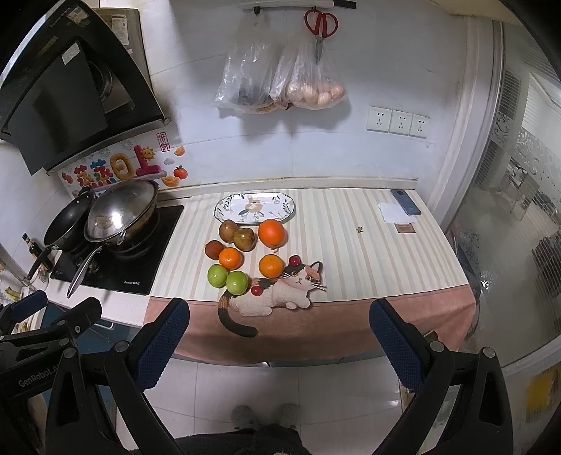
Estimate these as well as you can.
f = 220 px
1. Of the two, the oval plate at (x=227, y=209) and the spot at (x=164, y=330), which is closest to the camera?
The spot at (x=164, y=330) is in front.
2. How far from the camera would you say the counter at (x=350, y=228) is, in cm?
It's 67.8 cm away.
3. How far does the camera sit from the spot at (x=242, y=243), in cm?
Its depth is about 60.7 cm.
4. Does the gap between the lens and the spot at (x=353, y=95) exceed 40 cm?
Yes
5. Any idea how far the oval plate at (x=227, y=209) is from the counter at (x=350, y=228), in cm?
Just about 43.3 cm.
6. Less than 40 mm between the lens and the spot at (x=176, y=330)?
No
